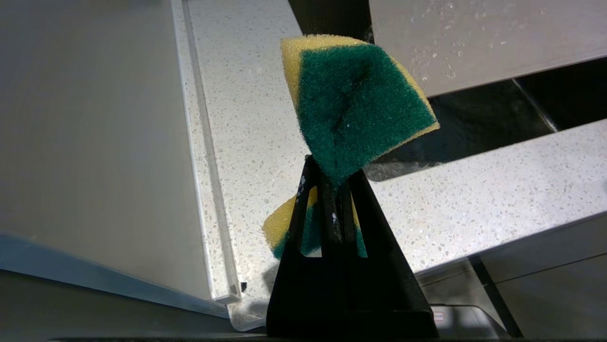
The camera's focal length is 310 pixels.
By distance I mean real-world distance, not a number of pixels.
the spot at pixel [551, 179] / the spot at pixel [435, 244] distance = 155 mm
dist the spot at pixel [505, 199] to the spot at pixel [501, 229] = 34 mm
camera range to the spot at pixel [501, 229] = 308 mm
the spot at pixel [505, 199] depth from viewpoint = 321 mm
